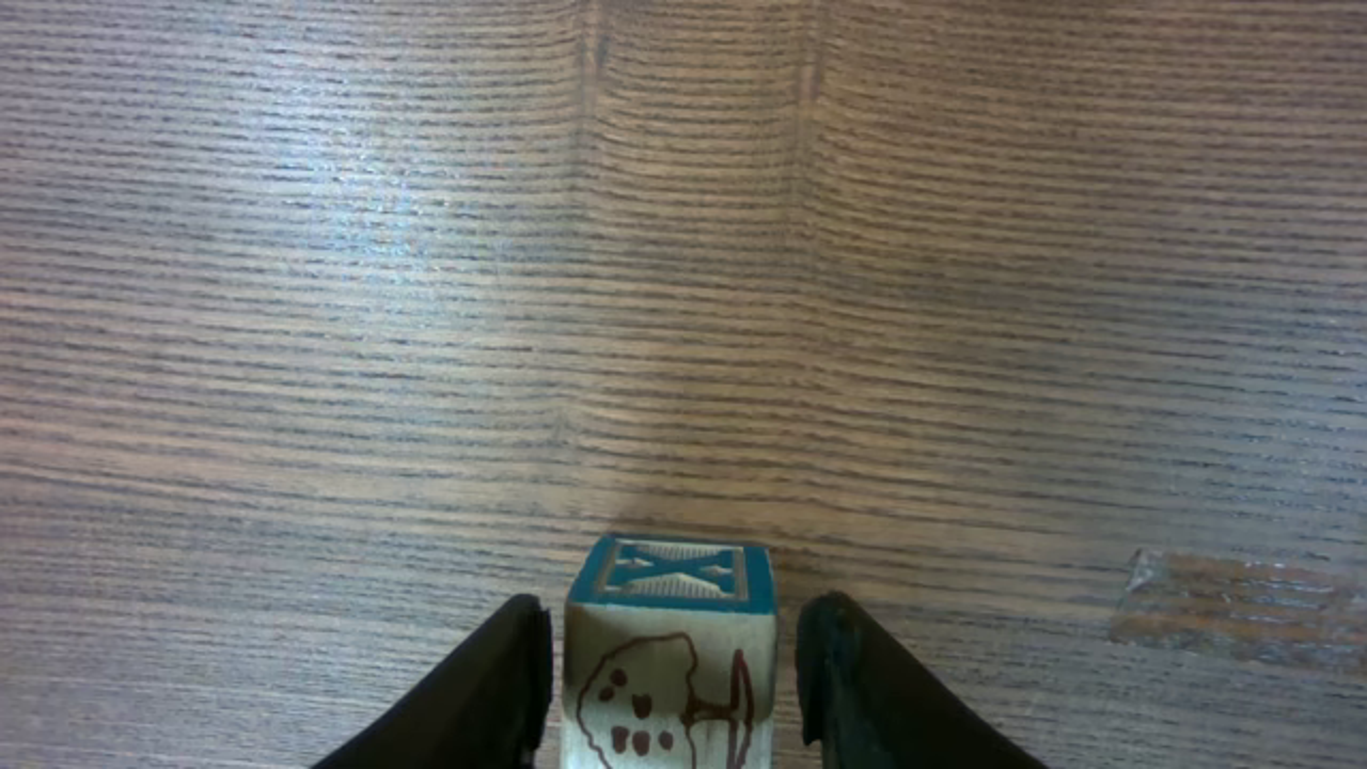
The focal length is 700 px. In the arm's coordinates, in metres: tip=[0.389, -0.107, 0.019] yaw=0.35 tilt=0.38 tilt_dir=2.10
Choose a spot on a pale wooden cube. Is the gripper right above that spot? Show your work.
Pale wooden cube: at (667, 575)
Going straight down, the gripper lands at: (679, 631)
Offset right in the image ≈ -0.003 m
Offset up in the image ≈ 0.004 m
Image right, in the arm's axes = (cos(yaw), sin(yaw)) = (cos(0.35), sin(0.35)) = (0.939, 0.343)
Image up, in the arm's axes = (-sin(yaw), cos(yaw)) = (-0.343, 0.939)
Move = offset right · image right + offset up · image up = -0.003 · (0.939, 0.343) + 0.004 · (-0.343, 0.939) = (-0.004, 0.003) m
Goal = tip + move = (0.389, -0.107) + (-0.004, 0.003) = (0.385, -0.104) m
Length of the move = √((-0.004)² + 0.003²) = 0.005 m
Lined up (within 0.02 m)? 0.005 < 0.02, so yes
